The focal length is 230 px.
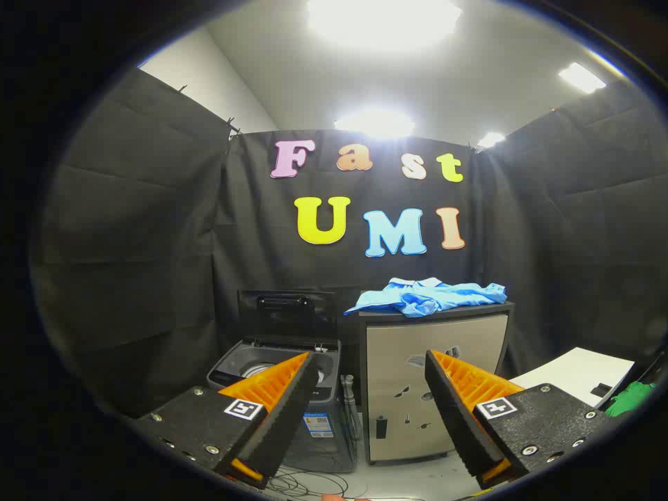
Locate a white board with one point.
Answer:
(576, 372)

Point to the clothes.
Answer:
(428,295)

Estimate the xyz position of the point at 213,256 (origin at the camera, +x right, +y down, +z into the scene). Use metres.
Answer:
(-0.647, 0.028, 1.100)

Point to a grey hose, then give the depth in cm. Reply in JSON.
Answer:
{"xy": [348, 396], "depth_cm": 69.3}

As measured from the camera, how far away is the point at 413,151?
1377 millimetres

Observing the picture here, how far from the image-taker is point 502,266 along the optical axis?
3.523ft

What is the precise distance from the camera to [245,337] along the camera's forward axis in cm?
76.9

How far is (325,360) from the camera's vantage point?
24.13 inches

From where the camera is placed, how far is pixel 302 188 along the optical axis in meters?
1.311

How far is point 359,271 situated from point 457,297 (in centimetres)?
78.2

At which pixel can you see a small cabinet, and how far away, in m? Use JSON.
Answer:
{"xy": [396, 369], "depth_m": 0.443}

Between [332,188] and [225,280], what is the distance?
2.789 feet

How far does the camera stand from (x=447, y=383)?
3.45 inches

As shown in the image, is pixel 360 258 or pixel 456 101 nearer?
pixel 360 258

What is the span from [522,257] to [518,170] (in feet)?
2.078

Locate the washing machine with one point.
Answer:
(321, 445)

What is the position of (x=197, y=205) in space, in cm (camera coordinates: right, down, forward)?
(-70.5, -26.1, 98.6)

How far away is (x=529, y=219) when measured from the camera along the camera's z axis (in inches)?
35.97

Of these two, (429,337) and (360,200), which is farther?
(360,200)

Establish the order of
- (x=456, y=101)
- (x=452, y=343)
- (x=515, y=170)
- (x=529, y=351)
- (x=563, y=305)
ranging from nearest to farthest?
(x=452, y=343), (x=563, y=305), (x=529, y=351), (x=515, y=170), (x=456, y=101)

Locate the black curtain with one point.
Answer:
(134, 244)

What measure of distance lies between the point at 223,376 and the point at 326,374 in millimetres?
297

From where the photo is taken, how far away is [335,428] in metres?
0.410
